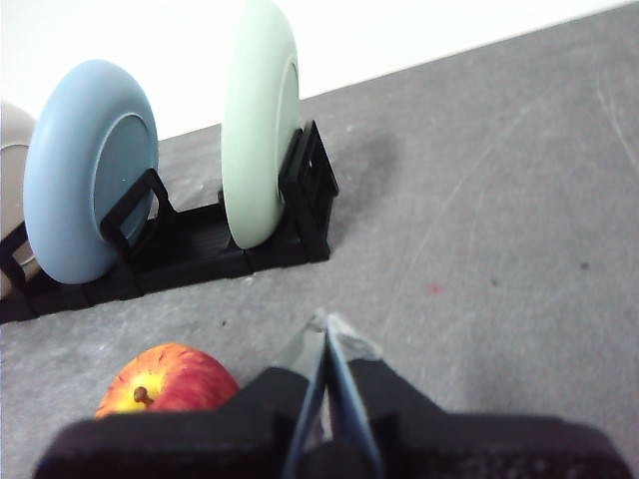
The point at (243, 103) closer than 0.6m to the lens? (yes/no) yes
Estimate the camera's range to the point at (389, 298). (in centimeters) 30.9cm
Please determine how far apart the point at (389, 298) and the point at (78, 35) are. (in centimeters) 70.0cm
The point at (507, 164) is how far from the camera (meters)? 0.394m
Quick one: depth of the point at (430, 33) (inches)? 26.4in
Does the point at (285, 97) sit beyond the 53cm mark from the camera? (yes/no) no
